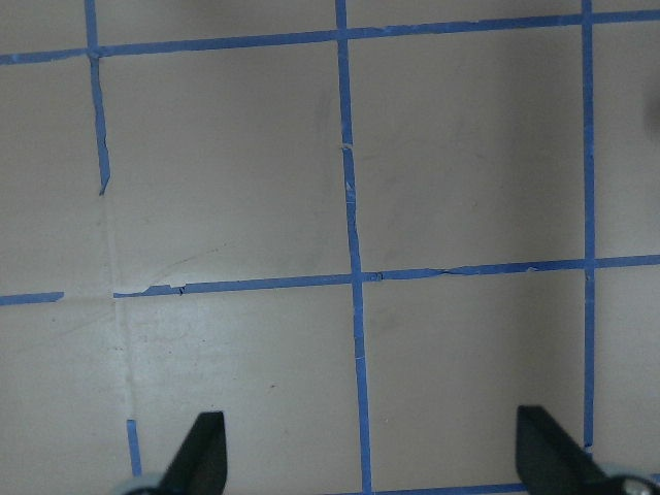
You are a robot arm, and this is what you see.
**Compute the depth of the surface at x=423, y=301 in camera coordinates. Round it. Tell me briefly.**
It's about 0.49 meters away.

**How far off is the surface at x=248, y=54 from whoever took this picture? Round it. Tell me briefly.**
0.47 meters or so.

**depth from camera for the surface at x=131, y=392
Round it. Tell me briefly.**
Depth: 0.51 meters.

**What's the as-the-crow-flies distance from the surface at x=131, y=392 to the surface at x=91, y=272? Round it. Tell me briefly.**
Close to 0.13 meters.

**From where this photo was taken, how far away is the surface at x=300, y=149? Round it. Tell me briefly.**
0.48 meters, roughly.

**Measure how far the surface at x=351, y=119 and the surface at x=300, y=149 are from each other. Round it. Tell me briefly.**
Best guess: 0.06 meters.

